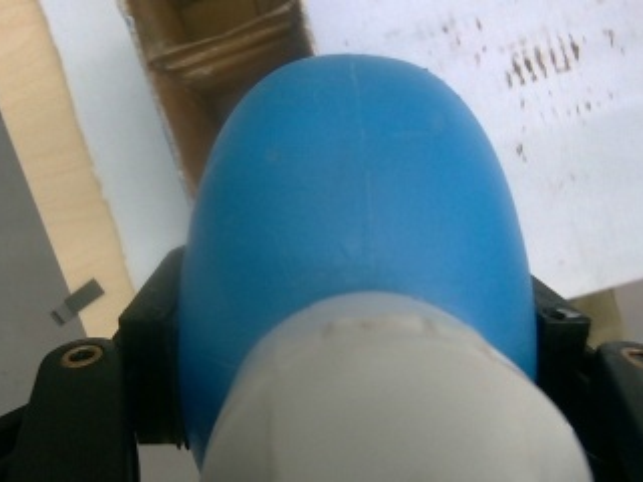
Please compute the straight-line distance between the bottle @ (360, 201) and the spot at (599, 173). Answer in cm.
45.8 centimeters.

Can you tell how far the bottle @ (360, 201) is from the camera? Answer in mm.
84 millimeters.

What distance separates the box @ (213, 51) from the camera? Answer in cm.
29.0 centimeters.

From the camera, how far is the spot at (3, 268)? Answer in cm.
112.0 centimeters.

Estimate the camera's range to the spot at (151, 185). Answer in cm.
44.1 centimeters.

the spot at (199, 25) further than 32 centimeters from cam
Yes.

